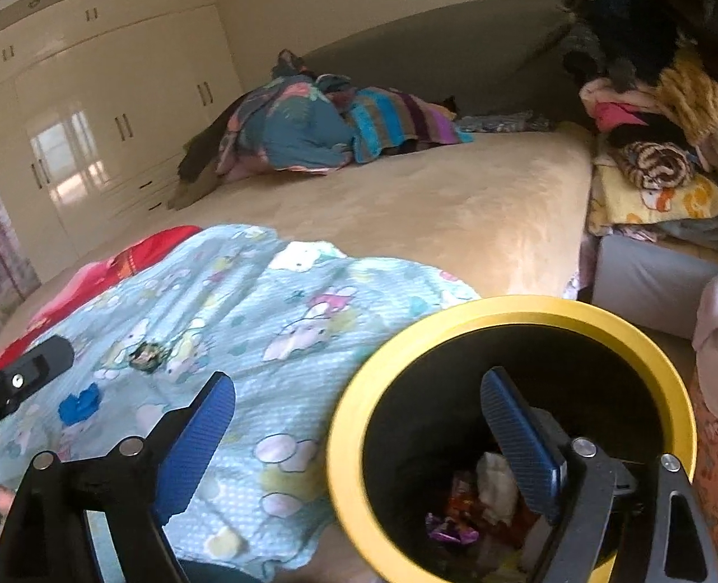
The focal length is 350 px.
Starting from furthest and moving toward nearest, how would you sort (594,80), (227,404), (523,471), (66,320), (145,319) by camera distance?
1. (594,80)
2. (66,320)
3. (145,319)
4. (227,404)
5. (523,471)

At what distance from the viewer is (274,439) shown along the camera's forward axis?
0.258 meters

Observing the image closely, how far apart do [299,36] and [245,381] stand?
8.492 feet

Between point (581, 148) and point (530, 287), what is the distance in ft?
2.111

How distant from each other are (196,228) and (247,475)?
722mm

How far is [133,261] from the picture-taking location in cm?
72.0

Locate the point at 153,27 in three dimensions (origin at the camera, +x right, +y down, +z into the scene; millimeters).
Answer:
(-1780, -2304, 1923)

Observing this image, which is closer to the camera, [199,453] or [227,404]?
[199,453]

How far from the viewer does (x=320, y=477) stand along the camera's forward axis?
245mm

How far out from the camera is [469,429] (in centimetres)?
35.3

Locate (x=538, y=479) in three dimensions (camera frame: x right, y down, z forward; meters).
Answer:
(0.046, 0.048, 0.070)

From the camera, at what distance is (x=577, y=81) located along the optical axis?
63.5cm

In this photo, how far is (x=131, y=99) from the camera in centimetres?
205.0

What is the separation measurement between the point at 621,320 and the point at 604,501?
24.8 centimetres

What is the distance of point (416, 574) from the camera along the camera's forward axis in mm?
134

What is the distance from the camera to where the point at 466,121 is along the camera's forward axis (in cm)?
126.5

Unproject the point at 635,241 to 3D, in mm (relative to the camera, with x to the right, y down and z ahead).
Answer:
(690, -123, 649)

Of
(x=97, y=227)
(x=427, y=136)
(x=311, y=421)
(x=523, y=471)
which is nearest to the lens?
(x=523, y=471)

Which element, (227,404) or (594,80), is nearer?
(227,404)

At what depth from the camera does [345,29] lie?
5.688 ft

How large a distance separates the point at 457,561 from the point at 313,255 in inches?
17.83

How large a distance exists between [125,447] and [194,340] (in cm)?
37.8

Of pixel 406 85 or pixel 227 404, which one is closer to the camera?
pixel 227 404
